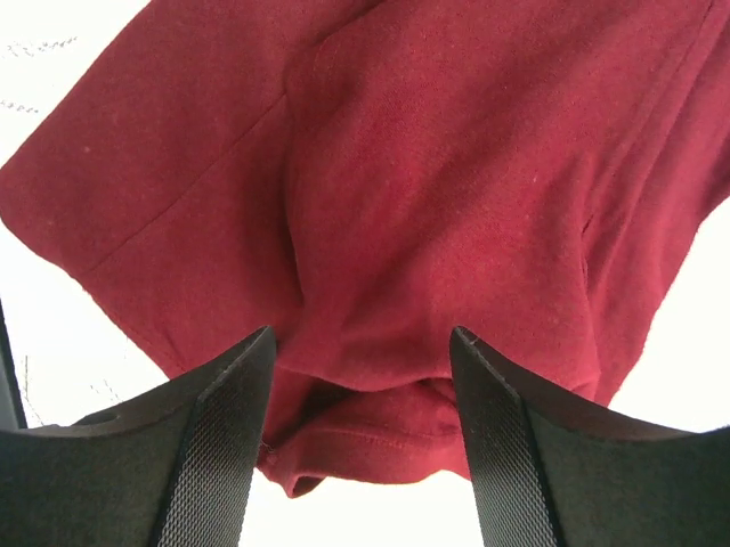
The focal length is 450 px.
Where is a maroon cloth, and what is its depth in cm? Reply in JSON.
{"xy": [363, 177], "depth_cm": 15.3}
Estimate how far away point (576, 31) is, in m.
0.150
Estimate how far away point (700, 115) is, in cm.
17.9
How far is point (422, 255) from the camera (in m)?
0.159
